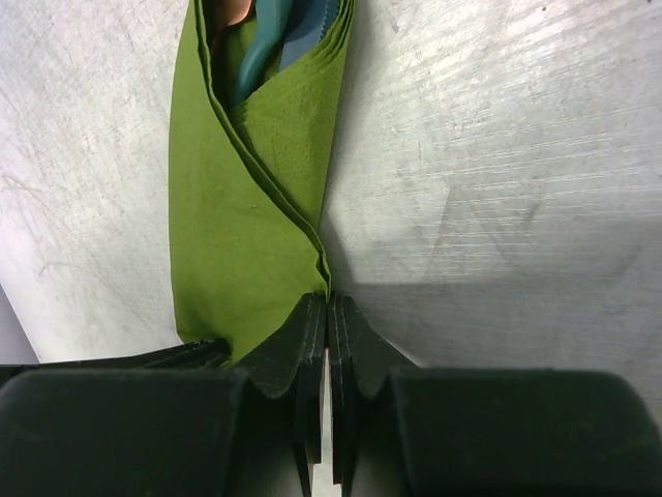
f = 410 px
The point at <429, 239> is at a depth of 12cm.
The extra depth of the point at <254, 344> over the point at <452, 96> is 8cm.
The real-world distance between the point at <381, 45> and the point at <245, 333> is approximately 13cm.
In the real scene, the point at <87, 134> and the point at <377, 31> are separated by 20cm, point to point.
The z-distance from the camera to the point at <87, 134> is 24cm.
Out of the point at <381, 45> and the point at <245, 333>, closest to the camera is the point at <381, 45>.
